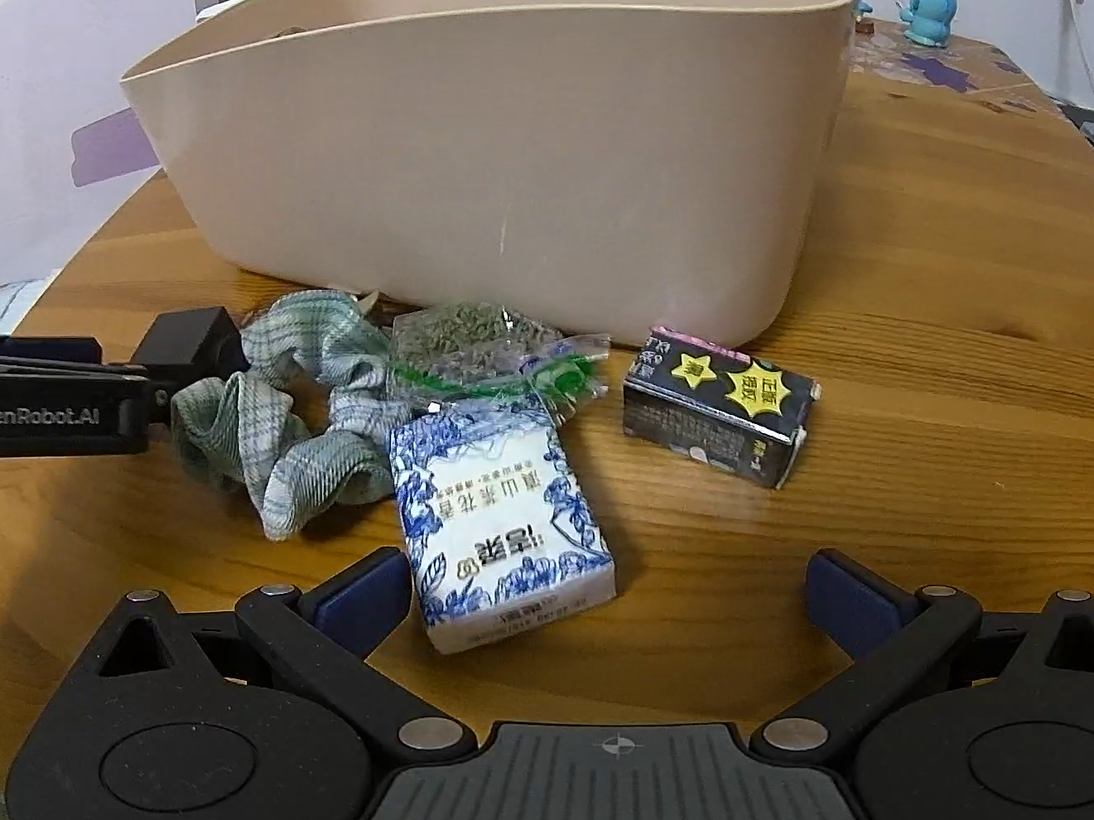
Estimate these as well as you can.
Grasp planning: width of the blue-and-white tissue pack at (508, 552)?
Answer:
about 4.6 cm
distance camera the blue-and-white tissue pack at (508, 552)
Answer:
about 14.2 cm
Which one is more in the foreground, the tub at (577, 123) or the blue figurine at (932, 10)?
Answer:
the tub
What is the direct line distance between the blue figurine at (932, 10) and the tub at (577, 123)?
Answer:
about 49.8 cm
